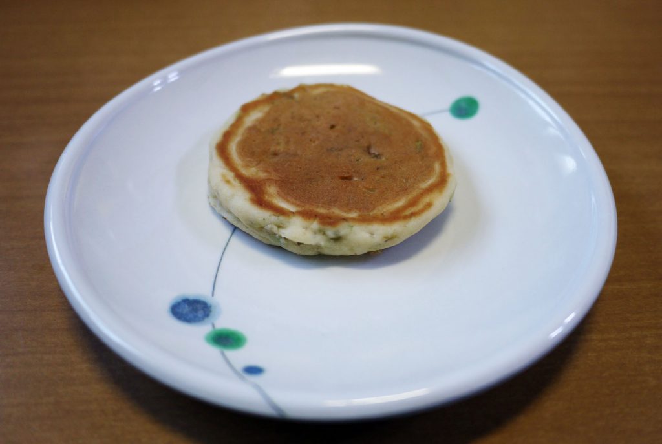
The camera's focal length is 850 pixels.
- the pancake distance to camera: 31.8 centimetres
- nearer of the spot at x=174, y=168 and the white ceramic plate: the white ceramic plate
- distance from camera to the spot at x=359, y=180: 31.6 centimetres
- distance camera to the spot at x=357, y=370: 26.4 centimetres
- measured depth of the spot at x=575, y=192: 31.8 centimetres
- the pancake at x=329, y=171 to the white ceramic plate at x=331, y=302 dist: 5.4 centimetres
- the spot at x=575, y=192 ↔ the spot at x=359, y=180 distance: 8.1 centimetres
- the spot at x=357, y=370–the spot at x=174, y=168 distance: 12.4 centimetres
